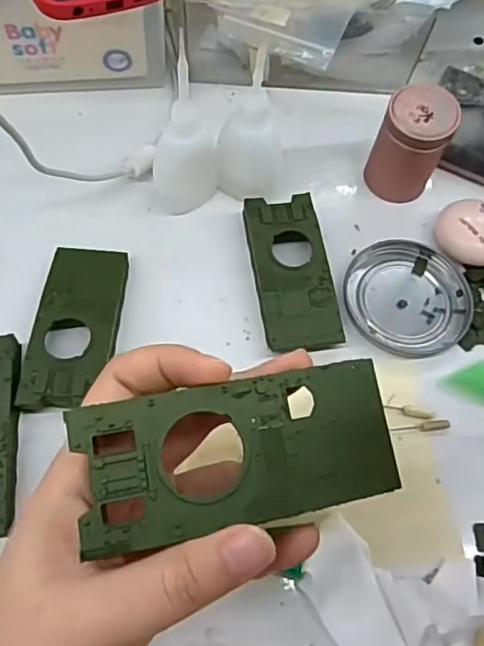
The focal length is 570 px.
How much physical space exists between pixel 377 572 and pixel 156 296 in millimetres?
200

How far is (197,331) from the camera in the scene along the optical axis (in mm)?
355

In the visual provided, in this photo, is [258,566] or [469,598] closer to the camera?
[258,566]

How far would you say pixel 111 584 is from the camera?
169mm

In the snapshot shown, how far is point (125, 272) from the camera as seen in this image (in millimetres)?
358

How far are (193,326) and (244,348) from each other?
0.114 feet

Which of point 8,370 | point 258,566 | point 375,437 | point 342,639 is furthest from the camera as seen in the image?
point 8,370

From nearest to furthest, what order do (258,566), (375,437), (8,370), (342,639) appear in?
(258,566) < (375,437) < (342,639) < (8,370)

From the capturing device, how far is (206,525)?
0.594 ft

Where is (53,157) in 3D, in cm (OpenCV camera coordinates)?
(-14.6, -12.8, 43.4)

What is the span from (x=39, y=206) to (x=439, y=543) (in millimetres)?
321

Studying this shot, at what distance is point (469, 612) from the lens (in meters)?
0.29

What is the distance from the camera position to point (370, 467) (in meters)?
0.20

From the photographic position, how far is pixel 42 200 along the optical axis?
0.39 m

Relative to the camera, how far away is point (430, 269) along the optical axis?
383 mm

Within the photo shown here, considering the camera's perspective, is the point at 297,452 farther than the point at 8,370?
No

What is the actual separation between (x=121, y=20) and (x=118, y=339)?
228 millimetres

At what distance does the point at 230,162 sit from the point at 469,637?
0.971 ft

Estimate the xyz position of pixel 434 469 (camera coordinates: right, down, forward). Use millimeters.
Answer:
(106, 81, 326)

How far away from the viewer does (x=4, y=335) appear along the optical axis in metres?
0.33

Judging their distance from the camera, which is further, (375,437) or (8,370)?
(8,370)

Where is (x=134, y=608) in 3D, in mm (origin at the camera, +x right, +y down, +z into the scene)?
(-31, 80, 167)

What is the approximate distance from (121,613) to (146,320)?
0.21 m
